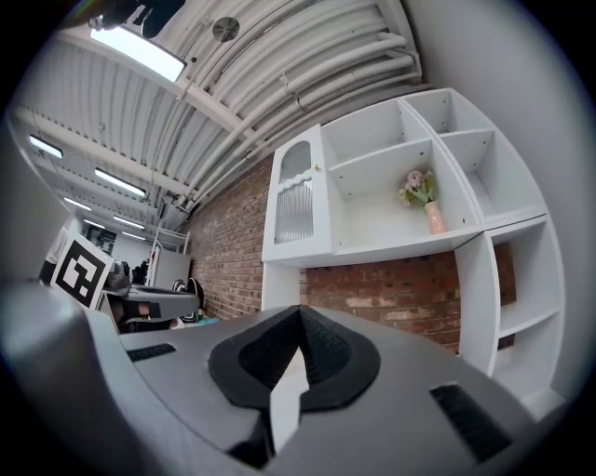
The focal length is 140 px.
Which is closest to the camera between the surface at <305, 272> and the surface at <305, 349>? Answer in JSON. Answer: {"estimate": "surface at <305, 349>"}
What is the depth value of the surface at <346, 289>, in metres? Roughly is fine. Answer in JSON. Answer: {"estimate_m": 0.63}
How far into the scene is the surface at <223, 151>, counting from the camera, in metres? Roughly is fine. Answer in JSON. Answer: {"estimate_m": 1.38}
